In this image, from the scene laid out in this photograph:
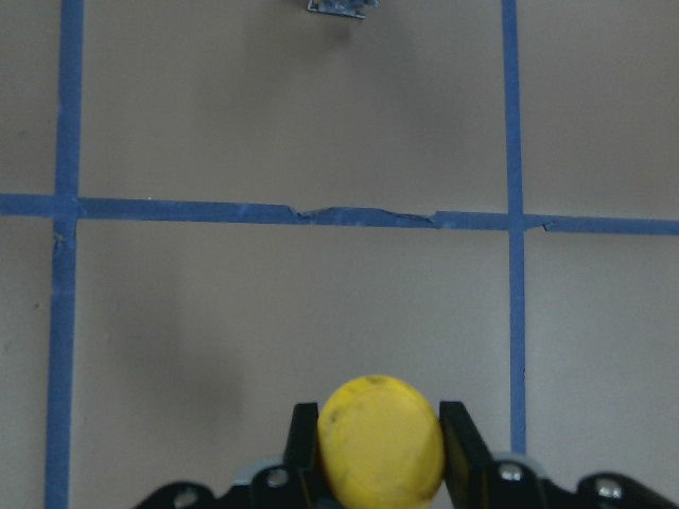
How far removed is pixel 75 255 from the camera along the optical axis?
0.758 feet

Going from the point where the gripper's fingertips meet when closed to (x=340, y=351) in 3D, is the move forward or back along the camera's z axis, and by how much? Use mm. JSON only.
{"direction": "forward", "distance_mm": 102}

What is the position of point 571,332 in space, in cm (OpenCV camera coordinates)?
(14.0, 4.7, 30.0)

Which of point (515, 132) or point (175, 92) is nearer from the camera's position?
point (175, 92)

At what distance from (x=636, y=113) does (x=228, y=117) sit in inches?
10.15

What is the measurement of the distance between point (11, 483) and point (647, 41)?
439 mm

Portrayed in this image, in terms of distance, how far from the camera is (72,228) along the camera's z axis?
0.231 m

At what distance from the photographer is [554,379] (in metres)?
0.296

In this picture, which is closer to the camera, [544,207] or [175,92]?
[175,92]

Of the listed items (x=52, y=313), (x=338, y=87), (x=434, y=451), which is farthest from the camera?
(x=338, y=87)

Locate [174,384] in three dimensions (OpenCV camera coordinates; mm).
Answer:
(-81, 63, 240)

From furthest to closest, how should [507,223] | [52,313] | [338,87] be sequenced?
[507,223] → [338,87] → [52,313]

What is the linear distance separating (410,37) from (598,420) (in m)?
0.256

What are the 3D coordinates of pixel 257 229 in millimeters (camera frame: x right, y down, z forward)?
(-43, -13, 253)

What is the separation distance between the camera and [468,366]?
11.07 inches

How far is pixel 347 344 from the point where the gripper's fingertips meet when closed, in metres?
0.104

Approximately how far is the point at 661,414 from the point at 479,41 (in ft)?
0.857

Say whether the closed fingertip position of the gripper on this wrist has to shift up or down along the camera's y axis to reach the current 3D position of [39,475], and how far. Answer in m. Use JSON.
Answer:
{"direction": "down", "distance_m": 0.044}

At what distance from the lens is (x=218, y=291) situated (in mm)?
247

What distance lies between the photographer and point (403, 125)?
27.6 cm

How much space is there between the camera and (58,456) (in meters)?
0.226

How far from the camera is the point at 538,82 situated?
300 mm

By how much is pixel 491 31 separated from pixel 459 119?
0.193 feet

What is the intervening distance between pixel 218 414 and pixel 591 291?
23.1cm

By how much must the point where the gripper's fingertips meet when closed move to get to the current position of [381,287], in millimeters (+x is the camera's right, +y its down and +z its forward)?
(10, -39, 109)

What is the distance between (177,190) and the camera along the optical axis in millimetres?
244

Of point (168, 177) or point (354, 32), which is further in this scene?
point (354, 32)
